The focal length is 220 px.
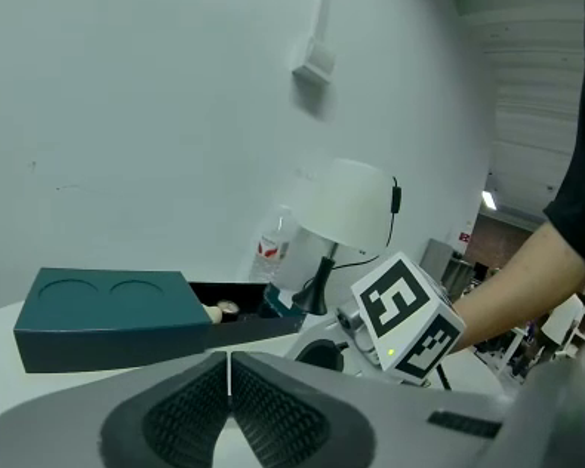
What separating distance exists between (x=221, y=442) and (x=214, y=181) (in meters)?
0.443

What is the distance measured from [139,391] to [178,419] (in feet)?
0.057

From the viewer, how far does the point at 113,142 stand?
0.306 m

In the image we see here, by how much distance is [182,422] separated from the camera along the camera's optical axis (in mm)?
59

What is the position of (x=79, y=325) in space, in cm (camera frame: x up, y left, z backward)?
(-10.2, 22.7, -16.0)

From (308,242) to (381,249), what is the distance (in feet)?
0.670

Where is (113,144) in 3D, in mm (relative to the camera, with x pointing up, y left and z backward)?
(174, 314, -307)

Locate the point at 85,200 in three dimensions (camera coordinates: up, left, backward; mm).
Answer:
(70, 378, -299)

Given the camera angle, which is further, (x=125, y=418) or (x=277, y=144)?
(x=277, y=144)

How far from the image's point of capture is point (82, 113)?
0.839 feet

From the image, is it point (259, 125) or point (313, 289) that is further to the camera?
point (313, 289)

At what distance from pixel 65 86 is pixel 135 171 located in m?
0.212

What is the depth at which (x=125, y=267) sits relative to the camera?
0.377 metres

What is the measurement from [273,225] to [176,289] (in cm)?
27.4

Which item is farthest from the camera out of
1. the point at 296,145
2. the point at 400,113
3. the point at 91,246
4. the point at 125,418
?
the point at 400,113

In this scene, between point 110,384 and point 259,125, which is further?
point 259,125

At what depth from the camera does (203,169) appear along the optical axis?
0.423 m

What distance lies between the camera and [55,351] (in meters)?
0.135

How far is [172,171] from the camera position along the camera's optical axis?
387mm

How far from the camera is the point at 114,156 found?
0.314 meters

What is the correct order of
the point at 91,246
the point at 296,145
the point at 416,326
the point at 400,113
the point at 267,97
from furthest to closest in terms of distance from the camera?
the point at 400,113
the point at 296,145
the point at 267,97
the point at 91,246
the point at 416,326

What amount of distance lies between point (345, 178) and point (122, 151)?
1.462 ft

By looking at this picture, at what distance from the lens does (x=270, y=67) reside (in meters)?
0.440
